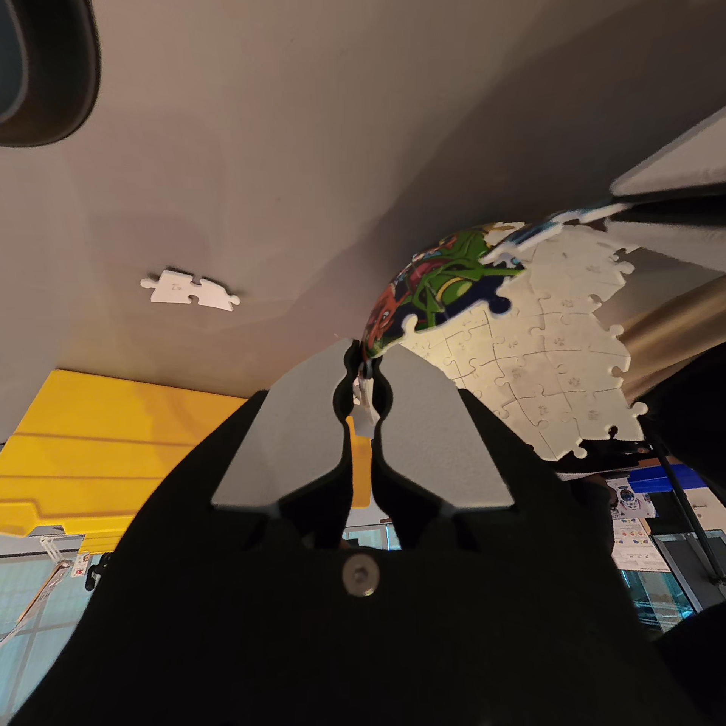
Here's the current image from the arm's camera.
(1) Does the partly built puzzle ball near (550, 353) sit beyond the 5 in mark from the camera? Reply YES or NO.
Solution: YES
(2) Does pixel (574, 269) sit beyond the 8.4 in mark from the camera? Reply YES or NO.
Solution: NO
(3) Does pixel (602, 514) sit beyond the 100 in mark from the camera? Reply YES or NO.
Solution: NO
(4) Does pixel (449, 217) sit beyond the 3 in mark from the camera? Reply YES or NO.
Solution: YES
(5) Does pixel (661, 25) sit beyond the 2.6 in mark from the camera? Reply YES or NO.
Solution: YES
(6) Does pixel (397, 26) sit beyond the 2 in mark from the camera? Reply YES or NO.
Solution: YES
